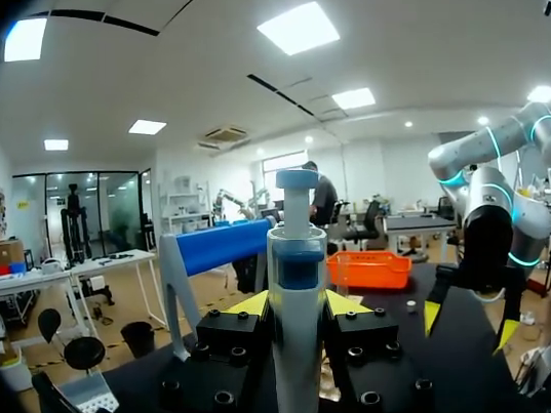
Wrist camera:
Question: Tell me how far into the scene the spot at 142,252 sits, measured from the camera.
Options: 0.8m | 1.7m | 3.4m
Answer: 1.7m

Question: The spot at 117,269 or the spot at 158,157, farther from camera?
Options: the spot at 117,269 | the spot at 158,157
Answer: the spot at 158,157

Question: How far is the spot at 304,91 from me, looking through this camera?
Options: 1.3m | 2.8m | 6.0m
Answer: 2.8m

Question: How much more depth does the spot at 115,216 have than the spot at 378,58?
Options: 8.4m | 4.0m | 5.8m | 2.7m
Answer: 2.7m

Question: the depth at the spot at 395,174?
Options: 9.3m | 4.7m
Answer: 4.7m

